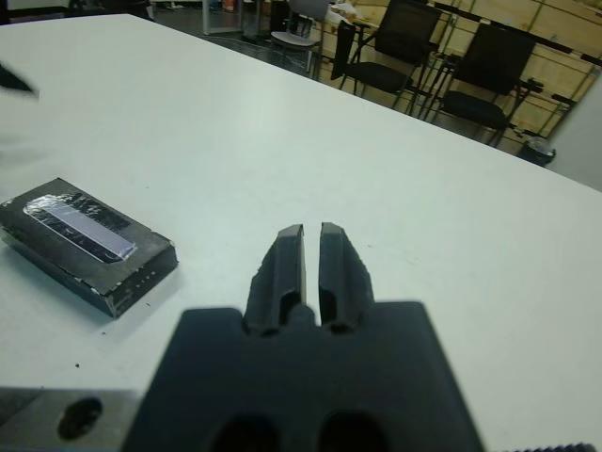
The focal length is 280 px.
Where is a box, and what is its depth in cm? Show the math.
Position in the image: (105, 256)
Edge pixels: (59, 280), (107, 205)
Apparent size = √((107 - 59)² + (280 - 205)²) = 89 px
Physical size ≈ 6.3 cm
Distance = focal length · physical size / apparent size = 280 · 6.3 / 89 = 19.8 cm
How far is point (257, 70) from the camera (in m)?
0.621
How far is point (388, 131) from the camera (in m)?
0.512
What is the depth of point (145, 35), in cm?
66.6
